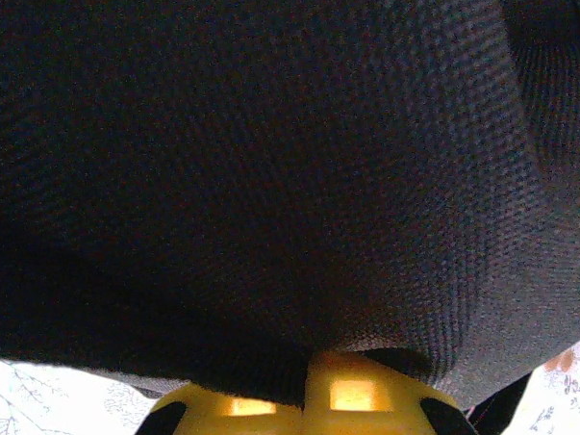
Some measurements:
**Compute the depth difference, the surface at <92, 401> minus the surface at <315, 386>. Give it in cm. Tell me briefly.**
I'd say 10.9 cm.

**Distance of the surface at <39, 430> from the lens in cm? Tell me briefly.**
Roughly 16.8 cm.

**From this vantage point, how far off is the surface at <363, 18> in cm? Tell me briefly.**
It's 6.9 cm away.

